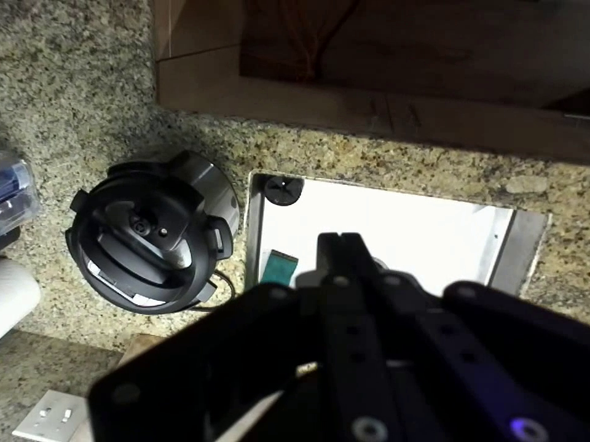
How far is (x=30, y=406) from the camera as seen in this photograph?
0.909m

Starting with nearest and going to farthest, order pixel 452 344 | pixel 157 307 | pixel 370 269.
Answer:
1. pixel 452 344
2. pixel 370 269
3. pixel 157 307

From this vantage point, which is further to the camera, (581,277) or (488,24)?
(488,24)

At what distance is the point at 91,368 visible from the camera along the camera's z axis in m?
1.016

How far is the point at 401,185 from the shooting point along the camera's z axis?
78.2 centimetres

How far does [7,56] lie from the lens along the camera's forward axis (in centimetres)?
82.7

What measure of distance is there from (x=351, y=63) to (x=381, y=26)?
0.143 metres

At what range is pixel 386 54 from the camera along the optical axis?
4.873 ft

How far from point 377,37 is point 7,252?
123.3 centimetres

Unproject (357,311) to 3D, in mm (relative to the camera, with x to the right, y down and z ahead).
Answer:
(15, 22, 113)

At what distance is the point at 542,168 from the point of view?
2.420ft

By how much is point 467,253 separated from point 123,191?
66.5cm

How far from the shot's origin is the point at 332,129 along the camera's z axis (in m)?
0.772

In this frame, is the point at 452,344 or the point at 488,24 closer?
the point at 452,344

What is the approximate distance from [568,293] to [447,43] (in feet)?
3.042

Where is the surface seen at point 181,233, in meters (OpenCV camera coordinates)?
(-0.160, 0.018, 0.625)

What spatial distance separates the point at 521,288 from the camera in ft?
2.747

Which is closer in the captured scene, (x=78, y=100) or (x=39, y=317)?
(x=78, y=100)

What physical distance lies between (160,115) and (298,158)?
0.269 meters

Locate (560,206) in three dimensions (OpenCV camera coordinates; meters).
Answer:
(0.424, -0.023, 0.758)

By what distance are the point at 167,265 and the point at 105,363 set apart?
53.2 cm

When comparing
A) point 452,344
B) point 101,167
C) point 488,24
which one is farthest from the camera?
point 488,24

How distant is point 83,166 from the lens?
0.887 m
